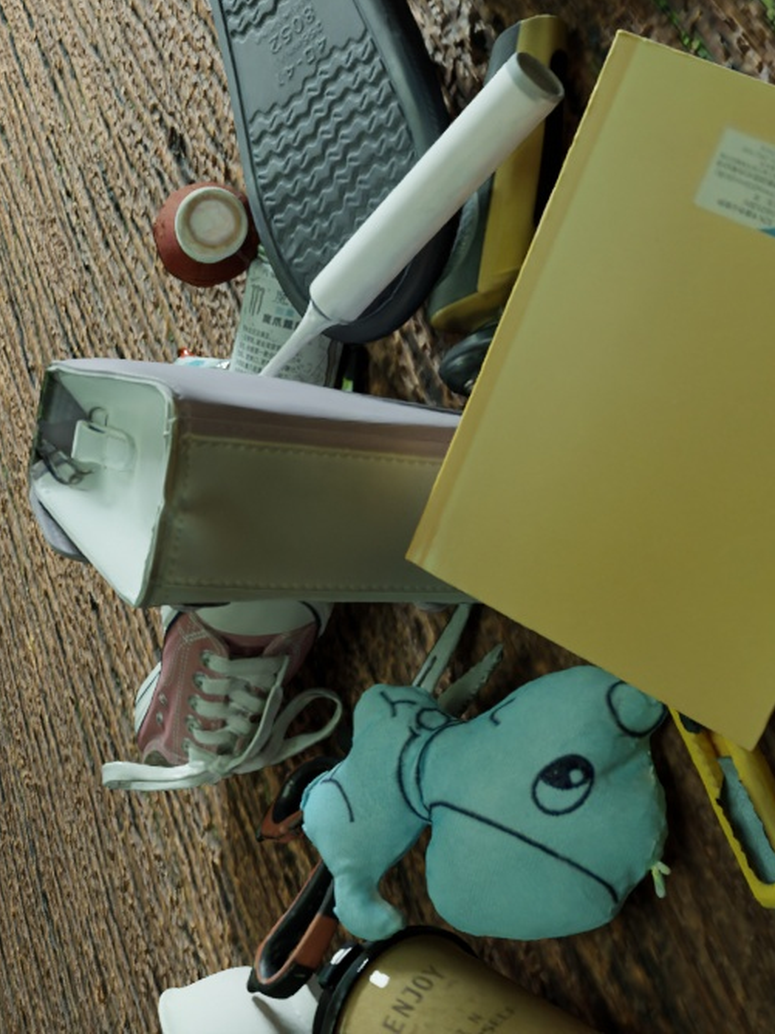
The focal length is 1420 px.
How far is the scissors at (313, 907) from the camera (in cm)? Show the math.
Edge pixels: (472, 604), (248, 990)
Real span across the line of sight: about 21.1 cm
Span in the image = sqrt((472 - 248)^2 + (990 - 604)^2) = 446 px
Distance from the camera = focal length * real span / span in the image = 1420 * 21.1 / 446 = 67.2 cm
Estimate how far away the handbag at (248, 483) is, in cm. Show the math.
Edge pixels: (28, 469), (440, 469)
Real span across the line of sight: about 17.6 cm
Span in the image = 440 - 28 = 412 px
Distance from the camera = focal length * real span / span in the image = 1420 * 17.6 / 412 = 60.7 cm
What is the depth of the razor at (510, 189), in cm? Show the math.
Edge pixels: (546, 15), (454, 394)
Real span across the line of sight: about 16.8 cm
Span in the image = sqrt((546 - 454)^2 + (394 - 15)^2) = 390 px
Distance from the camera = focal length * real span / span in the image = 1420 * 16.8 / 390 = 61.2 cm
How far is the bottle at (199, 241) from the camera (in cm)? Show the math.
Edge pixels: (152, 234), (257, 235)
Real span across the line of sight: about 5.6 cm
Span in the image = sqrt((257 - 152)^2 + (235 - 234)^2) = 105 px
Distance from the camera = focal length * real span / span in the image = 1420 * 5.6 / 105 = 75.7 cm
